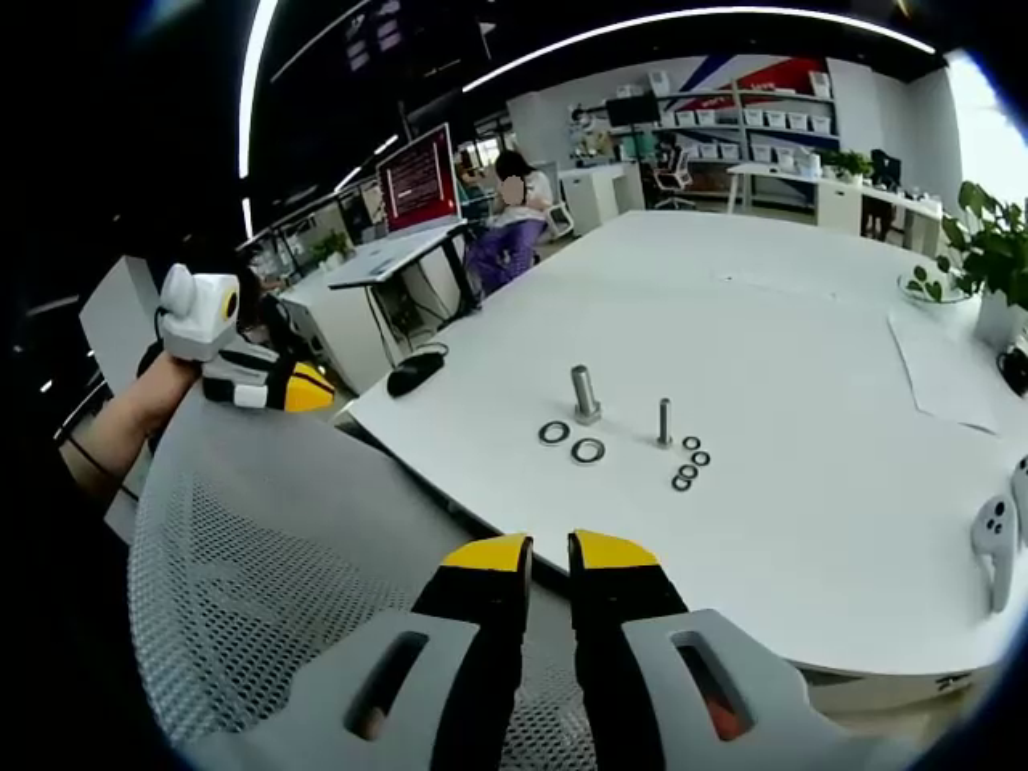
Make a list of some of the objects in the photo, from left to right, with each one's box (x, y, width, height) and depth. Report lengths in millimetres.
- black computer mouse: [387, 352, 58, 45], 543 mm
- white desk: [559, 162, 87, 74], 3211 mm

